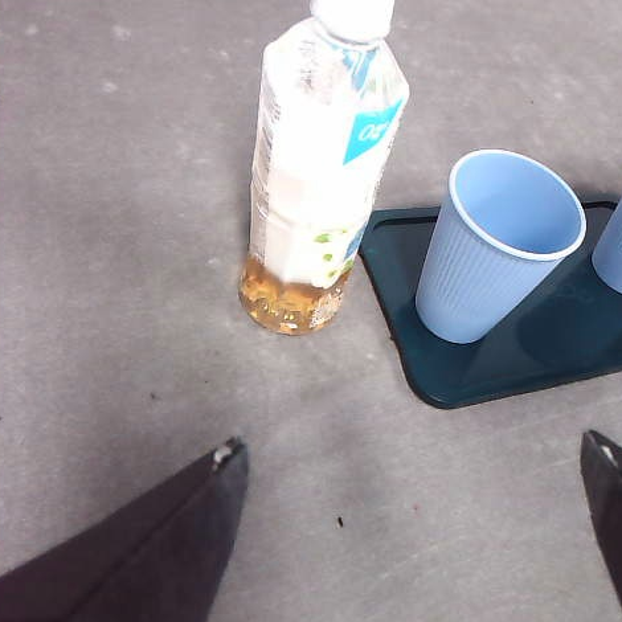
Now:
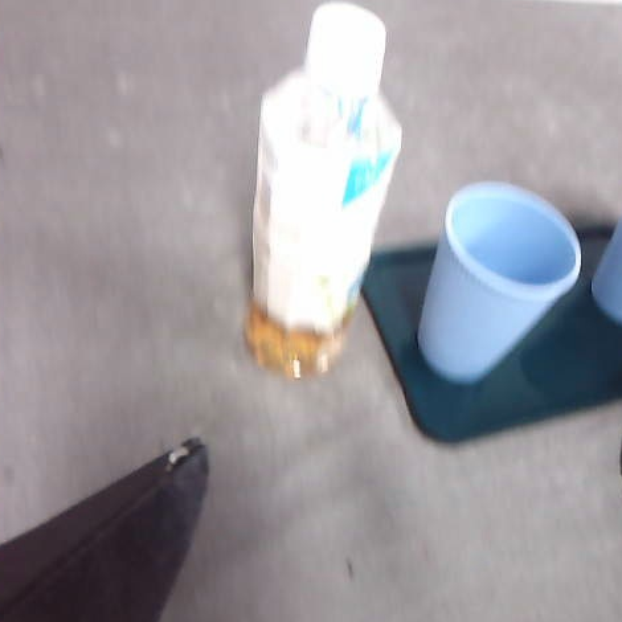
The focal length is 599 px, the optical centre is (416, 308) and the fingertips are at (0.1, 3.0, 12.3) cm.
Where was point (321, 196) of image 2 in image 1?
[323, 152]
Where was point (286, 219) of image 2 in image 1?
[286, 174]
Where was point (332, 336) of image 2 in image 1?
[329, 295]
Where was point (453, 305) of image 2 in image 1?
[453, 267]
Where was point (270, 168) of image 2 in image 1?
[272, 117]
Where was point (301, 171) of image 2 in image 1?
[303, 123]
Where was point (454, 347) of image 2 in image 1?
[452, 311]
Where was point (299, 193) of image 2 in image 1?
[301, 147]
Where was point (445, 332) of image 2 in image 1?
[443, 296]
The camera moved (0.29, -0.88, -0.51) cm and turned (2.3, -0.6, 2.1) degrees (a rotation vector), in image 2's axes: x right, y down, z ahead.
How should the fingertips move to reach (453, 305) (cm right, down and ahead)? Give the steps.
Same point in image 1: (453, 267)
Lens distortion: small
Corrected for the turn = (453, 267) rotated by (-2.3, 0.6, -2.1) degrees = (458, 290)
Disparity in y = 290 - 305 = -15 px
Pixels from centre = 290 - 308 = -18 px
Depth = (focal length × move down - pixels from centre × move ahead) / disparity = (599 × (-0.88) - (-18) × (-0.51)) / (-15) = (-527.12 - 9.18) / (-15) = -536.3 / (-15) = 35.8 cm
Right of the camera = (x - centre x) × depth / focal length = (453 - 416) × 35.8 / 599 = 2.2 cm
Down from the camera = (y - centre y) × depth / focal length = (305 - 308) × 35.8 / 599 = -0.2 cm
Offset = (right, down, depth) - fingertips = (2.2, -0.2, 35.8) - (0.1, 3.0, 12.3) = (2.1, -3.2, 23.5) cm
Between the fingers? no
